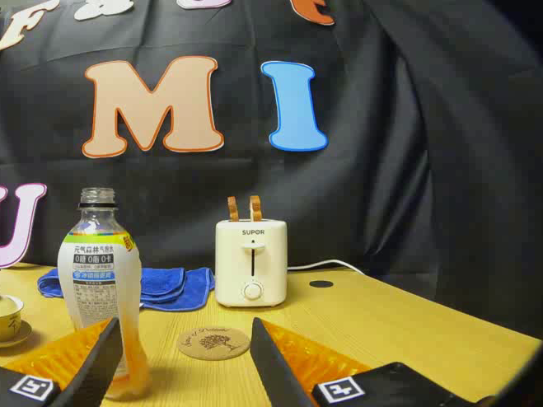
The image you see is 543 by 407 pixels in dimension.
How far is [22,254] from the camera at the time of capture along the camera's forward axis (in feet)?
1.611

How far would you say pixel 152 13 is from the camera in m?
0.639

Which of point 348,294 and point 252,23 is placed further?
point 252,23

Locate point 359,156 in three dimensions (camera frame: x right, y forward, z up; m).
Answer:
(0.260, 0.722, 0.149)

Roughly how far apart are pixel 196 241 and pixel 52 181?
473 mm

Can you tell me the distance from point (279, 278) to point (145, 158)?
48.1 centimetres

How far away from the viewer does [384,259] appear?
748 mm

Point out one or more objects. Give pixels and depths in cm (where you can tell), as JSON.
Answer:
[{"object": "folded blue towel", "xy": [167, 285], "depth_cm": 48.8}, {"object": "white toaster", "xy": [252, 262], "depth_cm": 43.7}, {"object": "wooden table", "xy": [406, 334]}, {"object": "water bottle", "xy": [100, 268]}, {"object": "round cork coaster", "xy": [213, 343], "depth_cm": 30.2}]

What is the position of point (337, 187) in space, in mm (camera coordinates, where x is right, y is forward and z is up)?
(186, 719, 49)

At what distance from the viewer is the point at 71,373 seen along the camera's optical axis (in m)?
0.058

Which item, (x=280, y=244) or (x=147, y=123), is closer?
(x=280, y=244)

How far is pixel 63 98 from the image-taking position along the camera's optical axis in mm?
548

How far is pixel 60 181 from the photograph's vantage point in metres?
0.564

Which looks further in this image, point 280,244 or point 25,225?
point 25,225

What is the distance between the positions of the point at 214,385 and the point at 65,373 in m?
0.206

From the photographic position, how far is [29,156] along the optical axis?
524mm

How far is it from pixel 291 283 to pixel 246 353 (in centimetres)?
34.3

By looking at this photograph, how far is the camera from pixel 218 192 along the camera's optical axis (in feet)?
2.223
